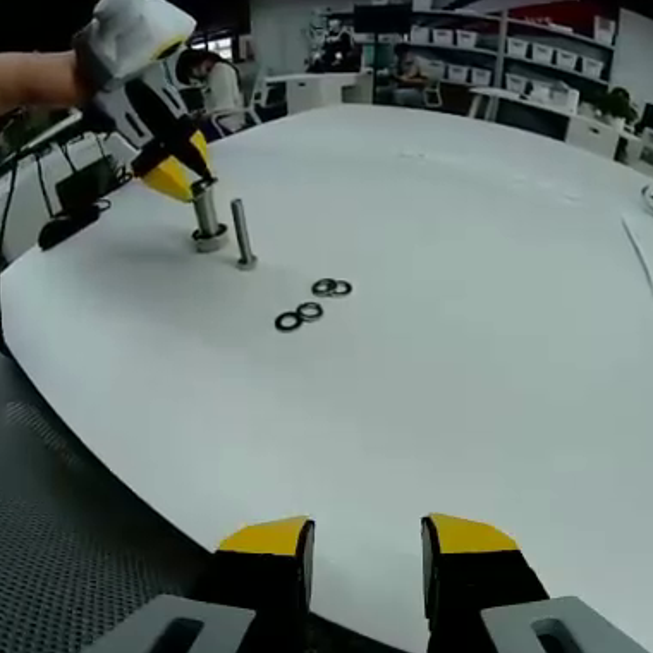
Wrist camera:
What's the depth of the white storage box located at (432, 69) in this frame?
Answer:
3.824 m
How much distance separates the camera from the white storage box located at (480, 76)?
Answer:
3.698 m
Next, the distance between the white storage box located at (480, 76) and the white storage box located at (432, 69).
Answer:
0.690 m
